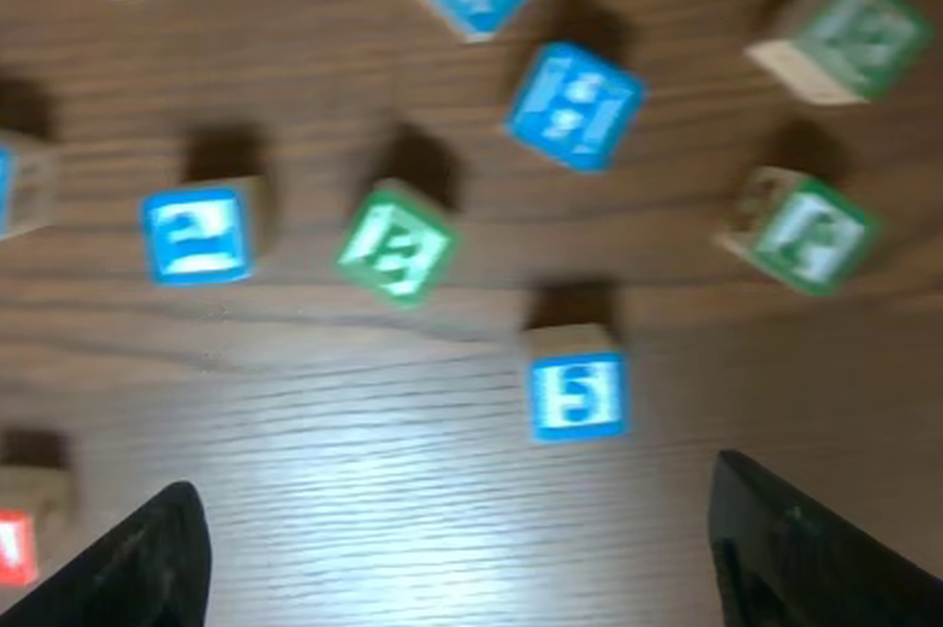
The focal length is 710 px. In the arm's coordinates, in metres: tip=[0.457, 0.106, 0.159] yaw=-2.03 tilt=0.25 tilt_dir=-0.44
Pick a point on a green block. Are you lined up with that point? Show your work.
Green block: at (402, 240)
Spot straight below the gripper: (440, 280)
Gap right in the picture ~ -0.013 m
Gap up in the picture ~ 0.019 m
Picture right, in the arm's axes = (cos(yaw), sin(yaw)) = (cos(-2.03), sin(-2.03)) = (-0.443, -0.896)
Picture up, in the arm's axes = (-sin(yaw), cos(yaw)) = (0.896, -0.443)
Move = gap right * picture right + gap up * picture up = -0.013 * (-0.443, -0.896) + 0.019 * (0.896, -0.443) = (0.023, 0.003) m
New position = tip + move = (0.457, 0.106) + (0.023, 0.003) = (0.480, 0.109) m
Length of the move = sqrt(0.023**2 + 0.003**2) = 0.023 m
Lined up (within 0.02 m)? 0.023 >= 0.02, so no
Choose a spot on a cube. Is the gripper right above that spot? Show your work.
Cube: at (849, 36)
Spot straight below the gripper: (440, 280)
Gap right in the picture ~ 0.120 m
Gap up in the picture ~ 0.082 m
Picture right, in the arm's axes = (cos(yaw), sin(yaw)) = (cos(-2.03), sin(-2.03)) = (-0.443, -0.896)
Picture up, in the arm's axes = (-sin(yaw), cos(yaw)) = (0.896, -0.443)
Move = gap right * picture right + gap up * picture up = 0.120 * (-0.443, -0.896) + 0.082 * (0.896, -0.443) = (0.020, -0.144) m
New position = tip + move = (0.457, 0.106) + (0.020, -0.144) = (0.477, -0.038) m
Length of the move = sqrt(0.020**2 + (-0.144)**2) = 0.145 m
Lined up (within 0.02 m)? 0.145 >= 0.02, so no
